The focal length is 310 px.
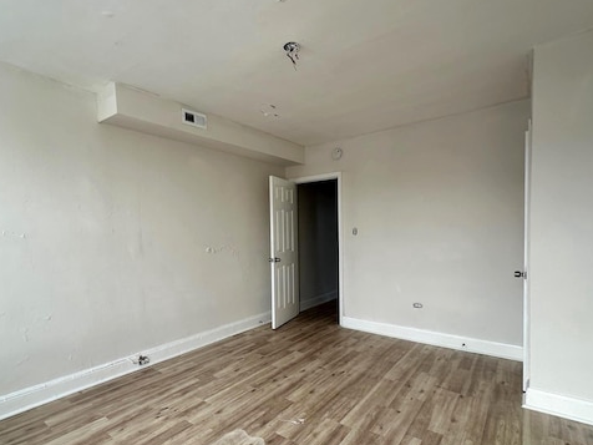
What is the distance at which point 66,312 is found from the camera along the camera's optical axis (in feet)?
7.87

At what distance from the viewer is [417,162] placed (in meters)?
3.97

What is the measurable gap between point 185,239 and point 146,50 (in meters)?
1.90

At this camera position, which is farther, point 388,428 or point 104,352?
point 104,352

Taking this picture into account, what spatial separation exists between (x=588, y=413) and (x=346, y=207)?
115 inches

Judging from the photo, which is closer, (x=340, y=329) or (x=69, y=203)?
(x=69, y=203)

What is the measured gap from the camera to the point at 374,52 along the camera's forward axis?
237cm

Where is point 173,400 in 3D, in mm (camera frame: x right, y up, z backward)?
(-1006, -1450, -2363)

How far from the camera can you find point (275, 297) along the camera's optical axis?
4.31 metres

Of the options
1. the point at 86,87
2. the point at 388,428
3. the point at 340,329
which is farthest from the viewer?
the point at 340,329

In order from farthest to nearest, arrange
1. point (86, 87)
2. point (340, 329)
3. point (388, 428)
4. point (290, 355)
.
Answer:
point (340, 329)
point (290, 355)
point (86, 87)
point (388, 428)

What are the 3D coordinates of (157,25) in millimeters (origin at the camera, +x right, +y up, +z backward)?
(-854, 1182, -1893)

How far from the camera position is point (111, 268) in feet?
8.96

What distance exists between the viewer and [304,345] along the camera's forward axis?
12.0ft

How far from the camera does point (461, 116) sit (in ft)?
12.2

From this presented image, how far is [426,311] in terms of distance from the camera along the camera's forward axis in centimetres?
387

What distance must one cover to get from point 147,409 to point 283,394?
1.08 m

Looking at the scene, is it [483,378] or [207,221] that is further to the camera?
[207,221]

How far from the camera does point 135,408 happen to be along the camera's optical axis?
7.32 feet

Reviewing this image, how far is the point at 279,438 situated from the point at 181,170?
2.72m

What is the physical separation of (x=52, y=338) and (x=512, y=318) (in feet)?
14.1

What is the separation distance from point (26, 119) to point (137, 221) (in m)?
1.17

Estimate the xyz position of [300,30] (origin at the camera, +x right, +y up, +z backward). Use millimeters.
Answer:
(5, 1187, -2061)
